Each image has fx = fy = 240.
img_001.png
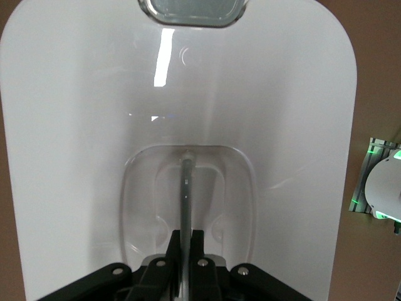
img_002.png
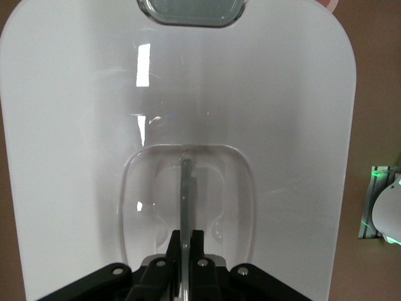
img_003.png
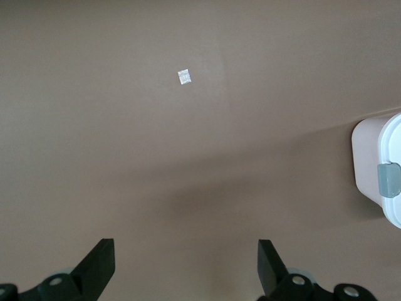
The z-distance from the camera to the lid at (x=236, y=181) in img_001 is 0.174 meters.
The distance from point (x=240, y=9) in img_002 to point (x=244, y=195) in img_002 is 0.116 meters.
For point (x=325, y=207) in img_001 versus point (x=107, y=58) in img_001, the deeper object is point (x=325, y=207) in img_001.
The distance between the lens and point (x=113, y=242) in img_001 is 0.170 meters.
